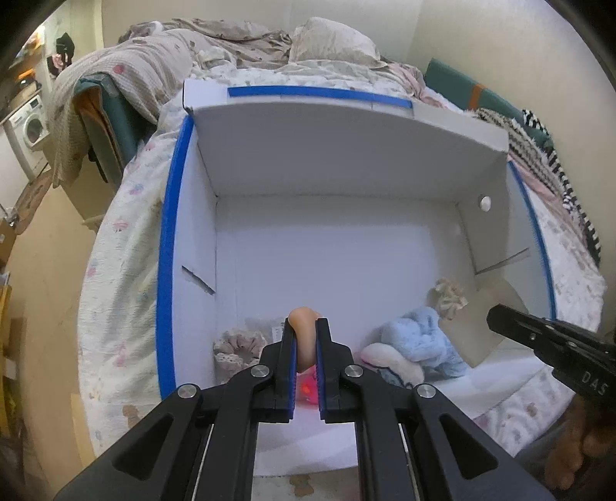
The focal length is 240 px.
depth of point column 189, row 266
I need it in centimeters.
approximately 14.4 centimeters
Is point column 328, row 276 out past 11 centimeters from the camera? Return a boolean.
true
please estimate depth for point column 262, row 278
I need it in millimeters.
approximately 229 millimeters
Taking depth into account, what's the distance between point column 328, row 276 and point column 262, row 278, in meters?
approximately 0.065 meters
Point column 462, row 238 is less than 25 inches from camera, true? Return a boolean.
true
